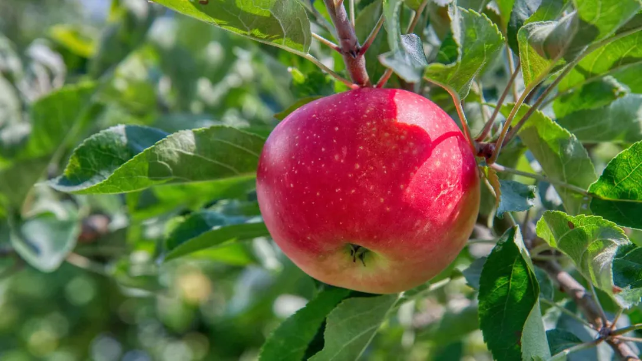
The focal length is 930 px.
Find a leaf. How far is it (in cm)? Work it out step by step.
Pixel: (157, 160)
Opposite edges: (49, 183), (261, 146)
Span in the image = sqrt((261 - 49)^2 + (183 - 146)^2) = 215 px
Actual span: about 7.8 cm
Depth = focal length * actual span / span in the image = 930 * 7.8 / 215 = 33.7 cm
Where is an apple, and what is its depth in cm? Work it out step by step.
Pixel: (369, 190)
Opposite edges: (257, 175), (478, 204)
Span in the image = sqrt((478 - 257)^2 + (204 - 175)^2) = 223 px
Actual span: about 7.2 cm
Depth = focal length * actual span / span in the image = 930 * 7.2 / 223 = 30.0 cm
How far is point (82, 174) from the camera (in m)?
0.34
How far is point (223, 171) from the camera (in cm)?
35.1
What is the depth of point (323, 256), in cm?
30.9
